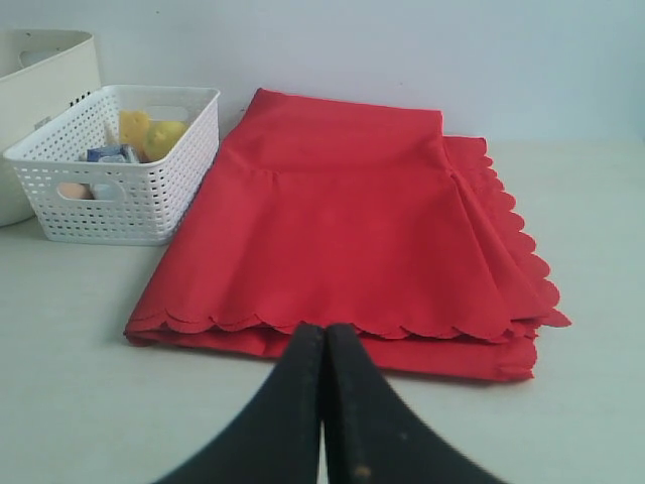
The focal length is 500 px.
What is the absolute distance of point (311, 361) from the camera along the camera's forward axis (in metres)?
0.096

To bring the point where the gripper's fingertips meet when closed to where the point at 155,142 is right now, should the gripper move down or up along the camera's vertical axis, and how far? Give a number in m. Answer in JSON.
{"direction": "up", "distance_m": 0.115}

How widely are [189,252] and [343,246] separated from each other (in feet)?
0.442

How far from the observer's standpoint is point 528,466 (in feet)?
0.942

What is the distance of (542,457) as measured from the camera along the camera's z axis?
0.958 ft

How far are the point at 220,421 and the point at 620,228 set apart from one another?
1.395ft

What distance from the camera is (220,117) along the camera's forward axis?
67.2cm

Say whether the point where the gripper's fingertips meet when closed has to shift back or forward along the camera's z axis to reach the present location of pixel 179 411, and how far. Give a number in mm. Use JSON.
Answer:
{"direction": "forward", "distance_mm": 194}

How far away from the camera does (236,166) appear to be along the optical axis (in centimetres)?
56.6

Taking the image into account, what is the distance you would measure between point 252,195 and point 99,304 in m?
0.188

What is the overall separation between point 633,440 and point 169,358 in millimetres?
301

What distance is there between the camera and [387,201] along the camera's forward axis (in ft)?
1.703

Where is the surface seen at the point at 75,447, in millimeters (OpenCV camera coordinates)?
(-144, 132, 294)

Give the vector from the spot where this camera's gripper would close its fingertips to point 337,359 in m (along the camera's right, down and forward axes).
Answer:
(0.002, -0.007, -0.023)

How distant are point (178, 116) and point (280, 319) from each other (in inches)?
13.62

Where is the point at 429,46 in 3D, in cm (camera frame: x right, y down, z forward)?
(13.4, -21.6, 61.3)

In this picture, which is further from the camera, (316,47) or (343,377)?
(316,47)

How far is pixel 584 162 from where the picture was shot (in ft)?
2.048

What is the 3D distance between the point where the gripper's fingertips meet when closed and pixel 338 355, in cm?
2.3

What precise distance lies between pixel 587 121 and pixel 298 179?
0.400 metres

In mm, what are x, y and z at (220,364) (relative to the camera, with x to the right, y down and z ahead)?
(-70, 99, 346)

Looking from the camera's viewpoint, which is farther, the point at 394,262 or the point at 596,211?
the point at 596,211

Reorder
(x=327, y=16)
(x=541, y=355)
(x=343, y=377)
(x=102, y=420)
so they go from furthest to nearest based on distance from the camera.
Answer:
(x=327, y=16) → (x=541, y=355) → (x=102, y=420) → (x=343, y=377)

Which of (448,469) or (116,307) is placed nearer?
(448,469)

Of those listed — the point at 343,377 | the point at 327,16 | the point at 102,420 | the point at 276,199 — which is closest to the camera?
the point at 343,377

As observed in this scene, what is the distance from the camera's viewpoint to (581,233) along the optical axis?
1.613ft

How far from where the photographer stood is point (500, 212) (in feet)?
1.689
